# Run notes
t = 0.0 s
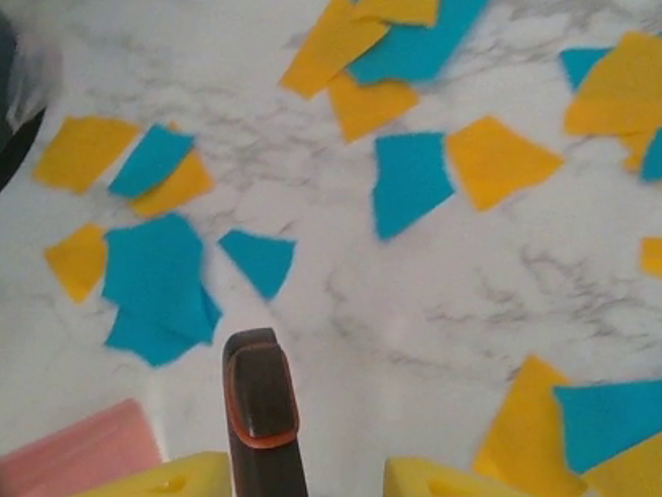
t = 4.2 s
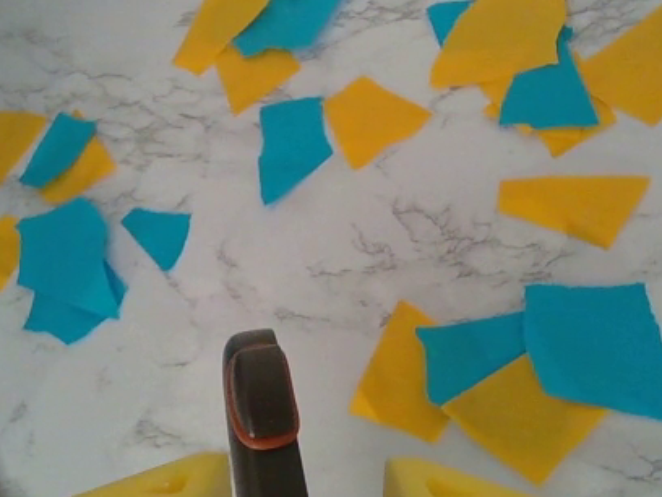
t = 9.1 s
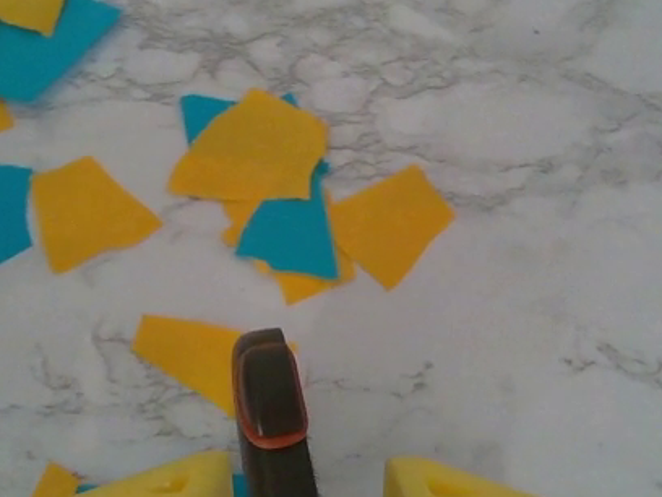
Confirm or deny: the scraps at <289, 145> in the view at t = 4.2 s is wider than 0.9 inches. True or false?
true

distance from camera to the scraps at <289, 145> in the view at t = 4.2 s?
14.8 inches

